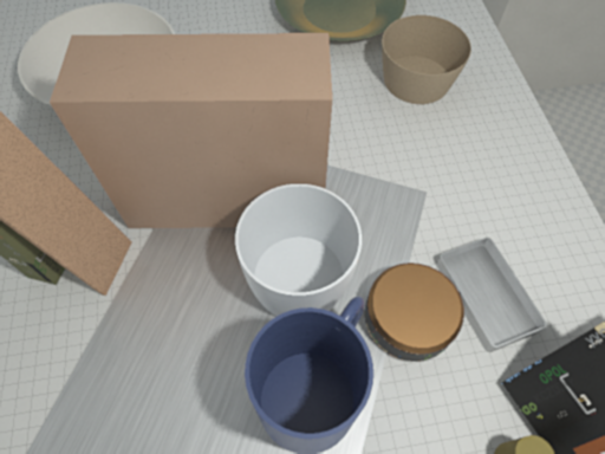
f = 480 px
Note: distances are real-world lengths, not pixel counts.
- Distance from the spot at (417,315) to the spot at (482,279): 9.9 centimeters
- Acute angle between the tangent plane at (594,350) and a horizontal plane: 60 degrees
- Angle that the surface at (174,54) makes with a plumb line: 90 degrees
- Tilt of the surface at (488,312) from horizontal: 0 degrees
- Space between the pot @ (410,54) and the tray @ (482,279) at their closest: 19.1 centimeters
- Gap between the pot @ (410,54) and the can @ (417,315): 22.5 centimeters
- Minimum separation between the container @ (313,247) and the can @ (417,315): 2.0 centimeters
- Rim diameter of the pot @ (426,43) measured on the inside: 10.2 centimeters
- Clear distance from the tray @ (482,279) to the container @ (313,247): 9.0 centimeters
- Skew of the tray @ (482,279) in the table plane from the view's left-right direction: 69 degrees
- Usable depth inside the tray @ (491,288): 1.6 centimeters
